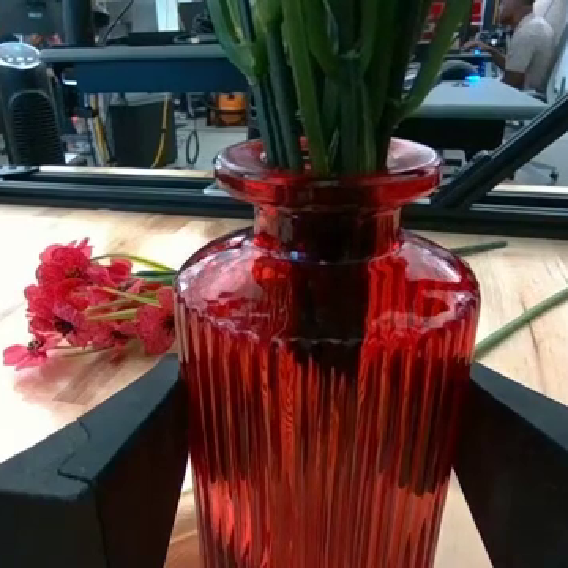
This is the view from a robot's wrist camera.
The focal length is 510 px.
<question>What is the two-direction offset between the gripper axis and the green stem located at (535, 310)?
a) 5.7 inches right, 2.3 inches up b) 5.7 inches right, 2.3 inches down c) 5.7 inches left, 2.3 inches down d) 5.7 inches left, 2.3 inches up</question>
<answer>b</answer>
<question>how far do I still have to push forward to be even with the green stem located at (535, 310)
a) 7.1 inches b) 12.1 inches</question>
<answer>a</answer>
